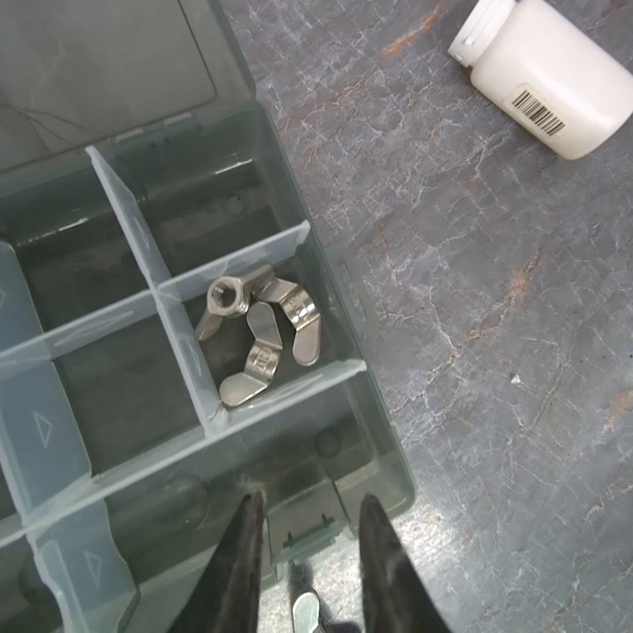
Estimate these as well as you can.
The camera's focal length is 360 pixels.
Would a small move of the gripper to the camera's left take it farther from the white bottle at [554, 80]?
Yes

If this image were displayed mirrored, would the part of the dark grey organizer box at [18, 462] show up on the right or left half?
Right

